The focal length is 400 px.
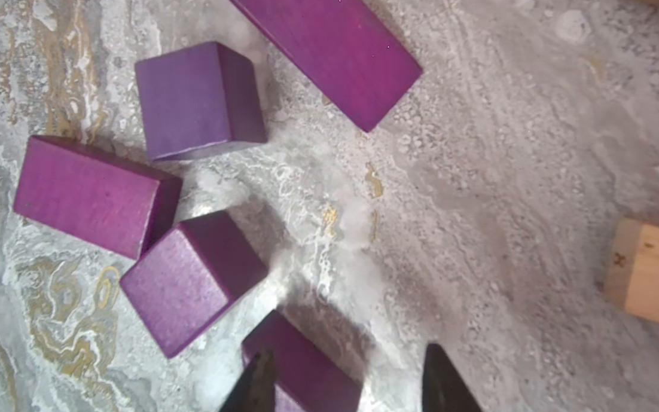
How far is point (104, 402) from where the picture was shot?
178 mm

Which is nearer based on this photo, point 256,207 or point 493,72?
point 493,72

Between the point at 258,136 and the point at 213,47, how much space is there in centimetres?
3.4

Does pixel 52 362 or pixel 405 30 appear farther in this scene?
pixel 52 362

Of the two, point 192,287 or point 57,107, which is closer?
point 192,287

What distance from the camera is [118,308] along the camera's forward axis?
0.172 metres

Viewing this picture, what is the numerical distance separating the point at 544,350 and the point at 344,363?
2.65 inches

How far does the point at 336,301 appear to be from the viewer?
15.2 centimetres

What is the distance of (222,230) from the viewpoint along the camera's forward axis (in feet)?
0.481

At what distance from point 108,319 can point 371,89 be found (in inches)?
5.34

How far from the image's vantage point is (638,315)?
11.8cm

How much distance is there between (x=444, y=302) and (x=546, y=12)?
98mm

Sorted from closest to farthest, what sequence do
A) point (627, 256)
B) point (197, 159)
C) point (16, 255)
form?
point (627, 256) → point (197, 159) → point (16, 255)

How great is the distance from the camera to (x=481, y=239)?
5.45 inches

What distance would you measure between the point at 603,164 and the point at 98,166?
175mm

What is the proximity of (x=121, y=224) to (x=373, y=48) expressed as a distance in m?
0.108

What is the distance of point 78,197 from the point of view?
154 mm

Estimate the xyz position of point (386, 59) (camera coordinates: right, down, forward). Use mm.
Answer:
(19, -47, 131)

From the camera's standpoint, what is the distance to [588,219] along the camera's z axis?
0.427 ft

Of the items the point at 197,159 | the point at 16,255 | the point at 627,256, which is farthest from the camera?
the point at 16,255

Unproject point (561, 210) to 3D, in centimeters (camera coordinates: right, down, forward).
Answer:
(7.6, 0.1, 13.2)

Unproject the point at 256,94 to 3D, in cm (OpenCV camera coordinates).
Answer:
(-2.7, -3.9, 14.6)

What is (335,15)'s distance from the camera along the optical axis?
124mm
